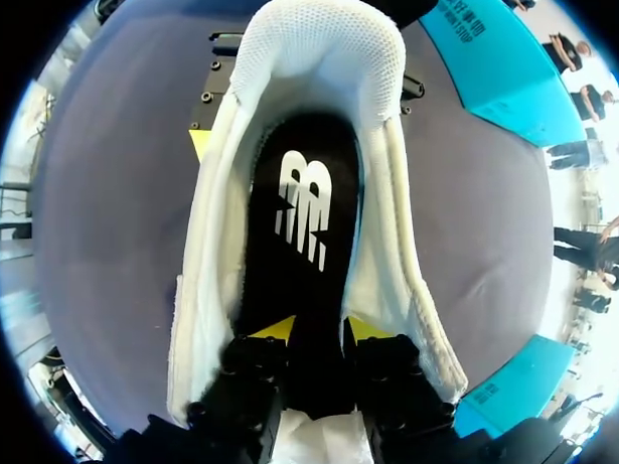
Operator: Which of the spot at (314,219) and the spot at (469,128) is at the greater distance from the camera?
Robot: spot at (469,128)
Operator: Is the spot at (384,216) more in the foreground than the spot at (187,186)? Write 1 for yes and 0 for no.
Robot: 1
Operator: i need the depth for the spot at (278,234)
In centimetres, please. Round it.
Robot: 11
Operator: How far away from the viewer does the spot at (174,258) sit, in centimetres? Round it.
Robot: 14
Operator: How far is the spot at (174,145) from where the picture was taken, in centimetres? Round it.
Robot: 13
Operator: Please give distance of the spot at (278,234) from the spot at (174,258). In centimetres, please. Round it.
Robot: 9
Operator: Kindly provide the distance between the spot at (384,216) and the spot at (314,219). In centimetres, please. Round it.
Robot: 5
